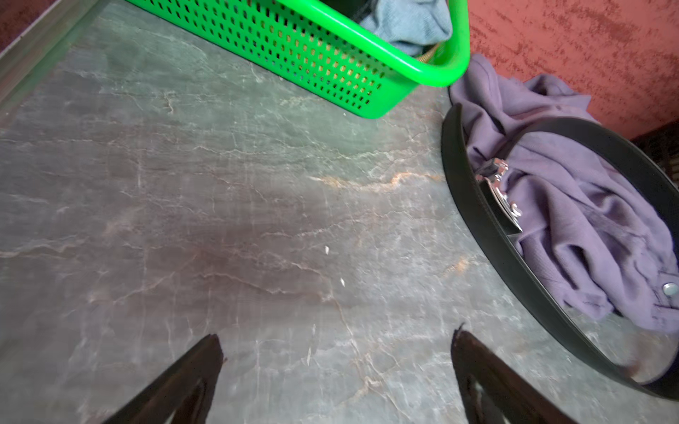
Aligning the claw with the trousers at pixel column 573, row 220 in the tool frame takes 25.8 cm to the right and 3.9 cm down.
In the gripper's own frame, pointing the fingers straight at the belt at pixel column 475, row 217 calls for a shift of 15.7 cm to the right and 4.1 cm down.
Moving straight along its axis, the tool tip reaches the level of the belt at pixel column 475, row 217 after 17.5 cm.
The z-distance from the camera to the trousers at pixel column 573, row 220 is 26.0 cm.
